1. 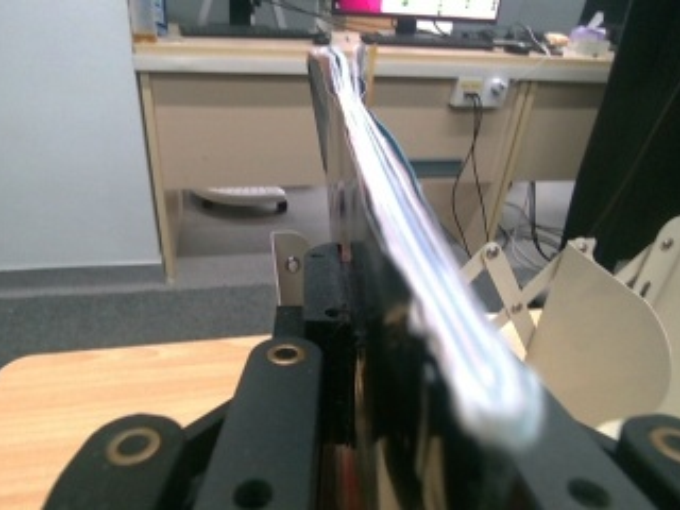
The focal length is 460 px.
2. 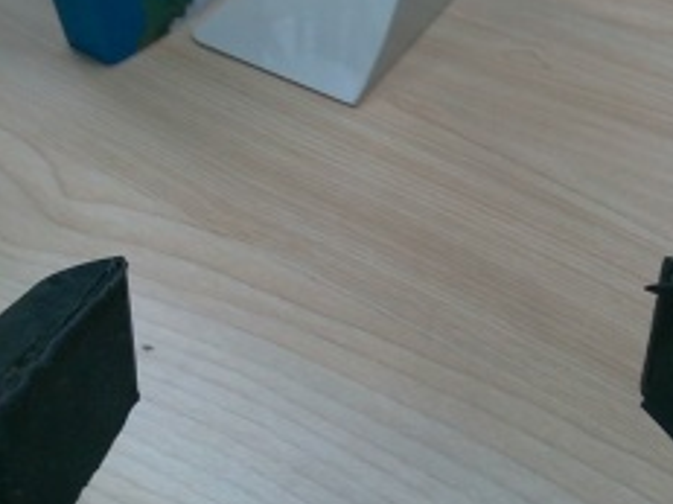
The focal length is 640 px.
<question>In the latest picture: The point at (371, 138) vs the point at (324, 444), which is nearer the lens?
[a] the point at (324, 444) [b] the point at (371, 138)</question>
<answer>a</answer>
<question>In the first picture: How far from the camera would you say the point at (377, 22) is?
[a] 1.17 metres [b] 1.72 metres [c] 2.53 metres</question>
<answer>b</answer>
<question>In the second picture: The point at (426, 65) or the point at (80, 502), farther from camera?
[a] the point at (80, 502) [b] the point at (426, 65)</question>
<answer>b</answer>
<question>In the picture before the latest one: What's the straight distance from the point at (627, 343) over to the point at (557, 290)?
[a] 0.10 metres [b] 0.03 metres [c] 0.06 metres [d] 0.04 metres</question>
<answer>c</answer>
